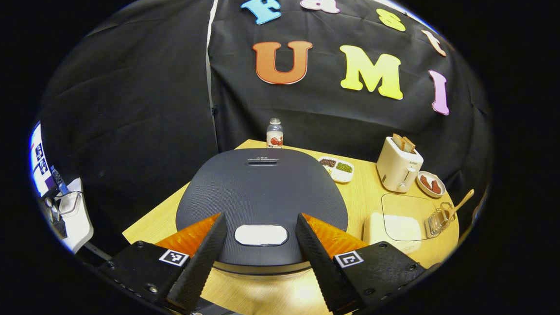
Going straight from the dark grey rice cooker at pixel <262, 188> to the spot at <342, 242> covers 0.122 metres.
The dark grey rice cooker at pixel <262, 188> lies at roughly 0.189 metres from the camera.
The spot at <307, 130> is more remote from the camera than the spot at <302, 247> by 0.650 metres.
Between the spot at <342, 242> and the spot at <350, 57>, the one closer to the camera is the spot at <342, 242>.
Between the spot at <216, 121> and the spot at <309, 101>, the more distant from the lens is the spot at <216, 121>.
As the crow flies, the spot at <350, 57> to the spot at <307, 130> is 0.511 metres.
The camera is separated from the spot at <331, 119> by 0.713 metres.
